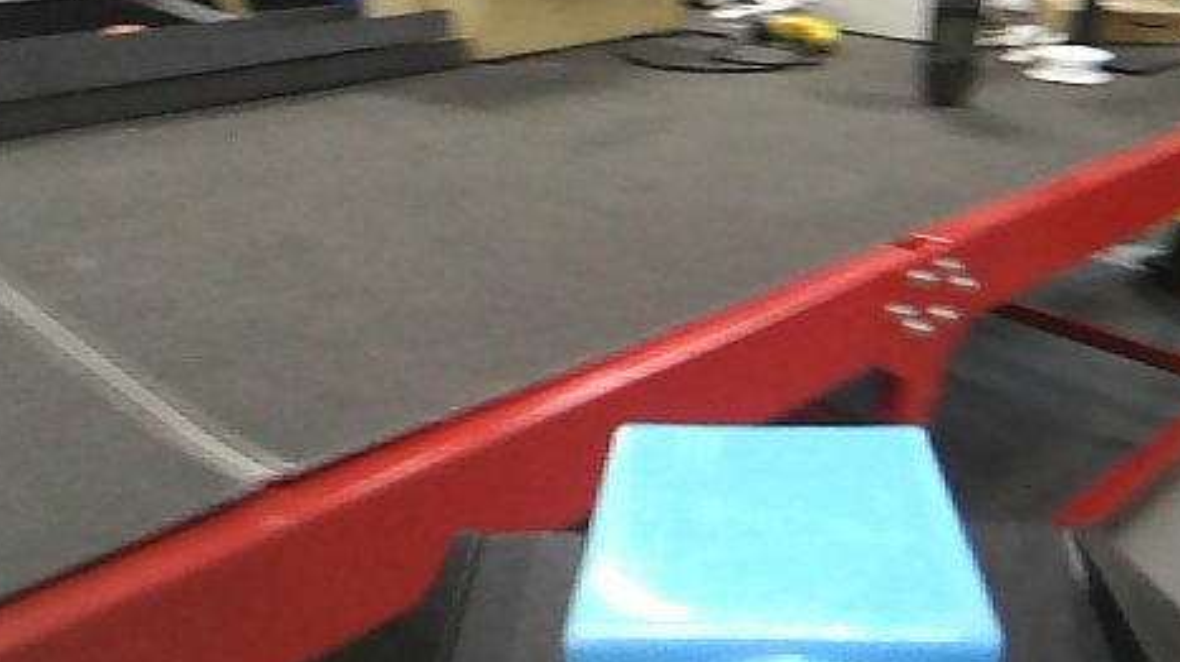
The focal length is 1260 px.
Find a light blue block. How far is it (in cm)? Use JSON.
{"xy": [744, 544], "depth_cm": 10.1}
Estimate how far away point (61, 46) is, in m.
1.331
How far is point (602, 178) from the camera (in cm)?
128.5
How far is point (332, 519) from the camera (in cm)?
71.9
